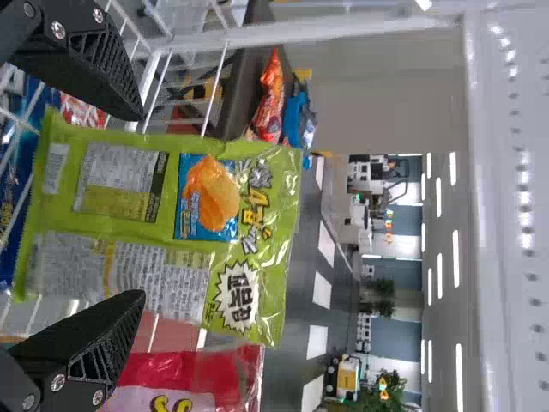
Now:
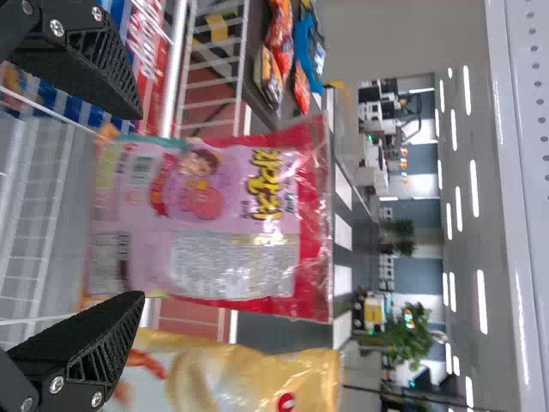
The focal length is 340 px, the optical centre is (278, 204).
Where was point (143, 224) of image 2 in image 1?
out of view
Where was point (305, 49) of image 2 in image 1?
[294, 124]
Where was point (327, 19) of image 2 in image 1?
[320, 93]
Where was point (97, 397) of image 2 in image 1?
on the gripper
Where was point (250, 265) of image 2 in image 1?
out of view
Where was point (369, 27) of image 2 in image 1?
[361, 105]
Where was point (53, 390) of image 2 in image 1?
on the gripper
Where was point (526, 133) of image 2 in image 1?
out of view
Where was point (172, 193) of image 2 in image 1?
out of view
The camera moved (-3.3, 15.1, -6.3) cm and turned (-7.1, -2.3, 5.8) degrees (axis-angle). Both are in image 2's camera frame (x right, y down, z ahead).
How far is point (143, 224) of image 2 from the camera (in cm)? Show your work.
In image 1: out of view, so can't triangulate
Depth ≈ 26.9 cm
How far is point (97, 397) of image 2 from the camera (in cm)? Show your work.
In image 1: it moves with the camera, so can't triangulate
Depth ≈ 10.9 cm
